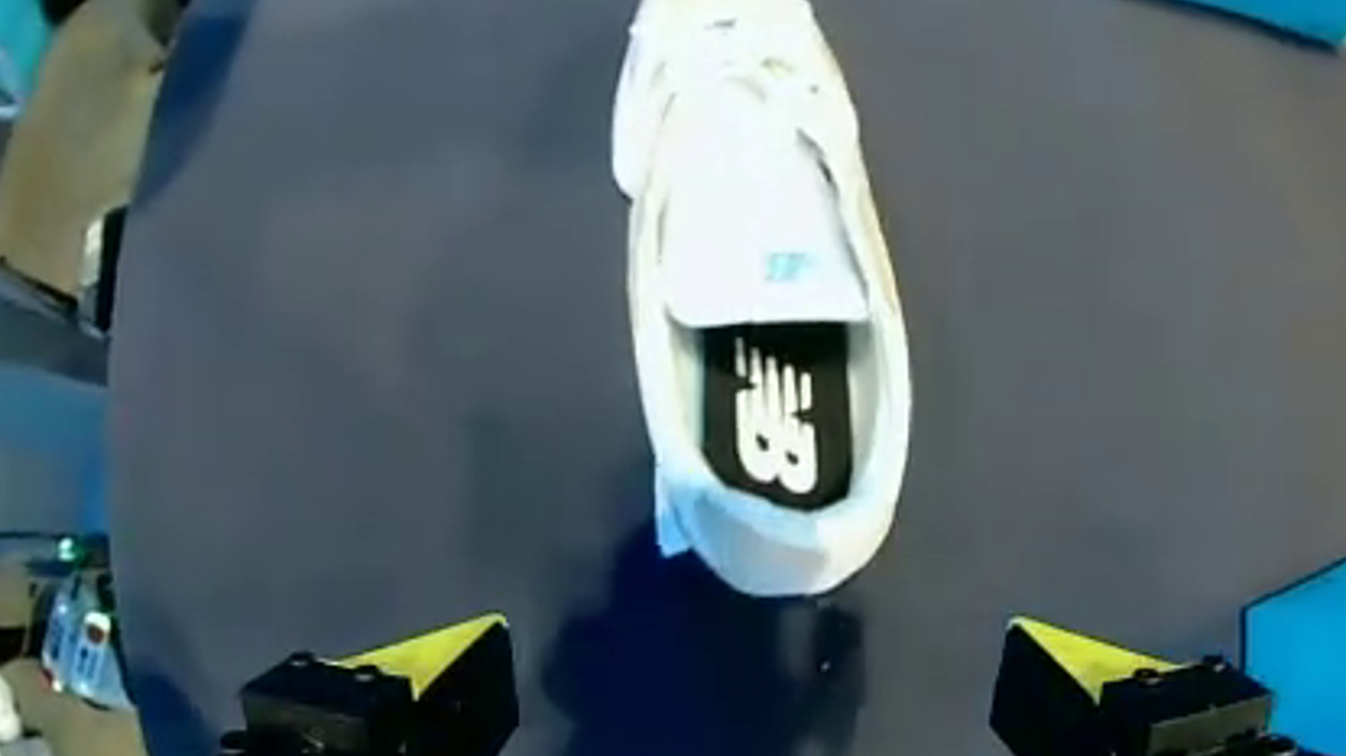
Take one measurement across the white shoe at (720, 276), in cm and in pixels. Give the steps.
True size ≈ 8.4 cm
Edges: (630, 288), (887, 256)
Size in pixels = √((887 - 630)² + (288 - 256)²) = 259 px
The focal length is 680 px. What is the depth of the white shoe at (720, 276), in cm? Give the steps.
Distance = focal length · true size / size in pixels = 680 · 8.4 / 259 = 22.1 cm
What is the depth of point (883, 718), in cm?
27.9
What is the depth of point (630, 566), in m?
0.283
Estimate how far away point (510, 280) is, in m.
0.299
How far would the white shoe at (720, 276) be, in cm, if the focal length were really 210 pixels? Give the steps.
Distance = focal length · true size / size in pixels = 210 · 8.4 / 259 = 6.8 cm
